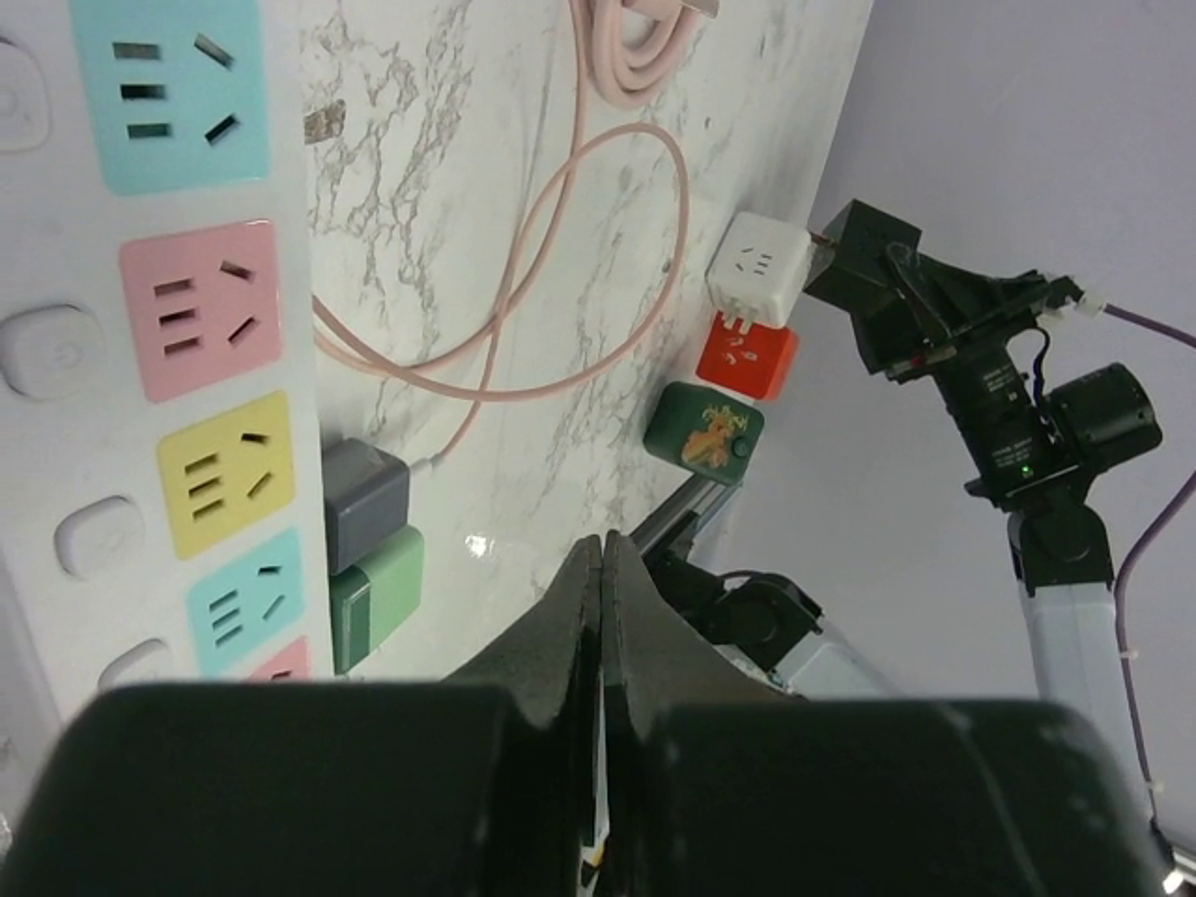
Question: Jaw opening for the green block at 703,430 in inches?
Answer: 2.9 in

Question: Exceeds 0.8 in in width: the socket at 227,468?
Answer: yes

